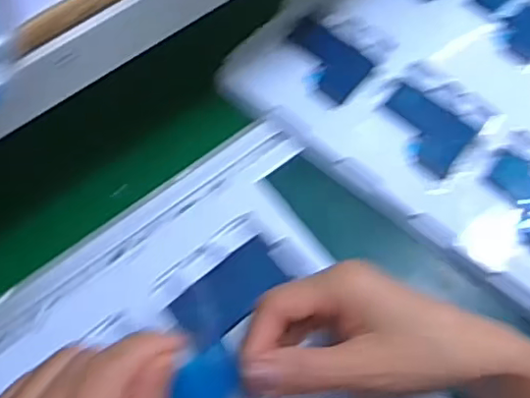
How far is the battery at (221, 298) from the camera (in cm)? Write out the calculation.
Edge pixels: (180, 328), (271, 250)
Real size ~ 7.7 cm
Size in pixels = sqrt((271 - 180)**2 + (328 - 250)**2) = 120 px
Focal length ~ 600 px
Distance from the camera = focal length * real size / size in pixels = 600 * 7.7 / 120 = 38.5 cm
